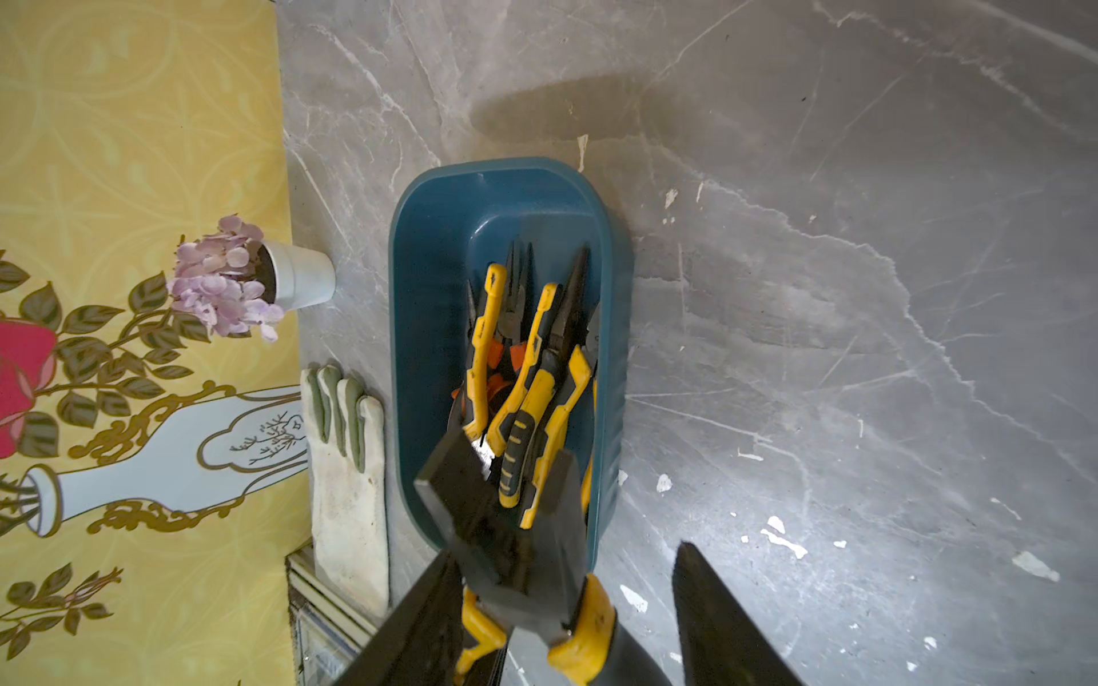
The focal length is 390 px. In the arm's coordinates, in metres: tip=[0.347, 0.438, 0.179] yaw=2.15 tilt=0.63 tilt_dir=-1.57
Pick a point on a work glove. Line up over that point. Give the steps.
Work glove: at (345, 415)
Where the gripper would land: (705, 402)
Gap right in the picture ~ -0.367 m
Gap up in the picture ~ -0.067 m
Picture right, in the arm's axes = (cos(yaw), sin(yaw)) = (cos(2.15), sin(2.15)) = (-0.547, 0.837)
Picture up, in the arm's axes = (-sin(yaw), cos(yaw)) = (-0.837, -0.547)
Move = gap right * picture right + gap up * picture up = -0.367 * (-0.547, 0.837) + (-0.067) * (-0.837, -0.547) = (0.257, -0.271) m
New position = tip + move = (0.347, 0.438) + (0.257, -0.271) = (0.604, 0.167) m
Distance to move = sqrt(0.257**2 + (-0.271)**2) = 0.373 m
Lined up before the move (within 0.02 m)? 0.373 >= 0.02, so no
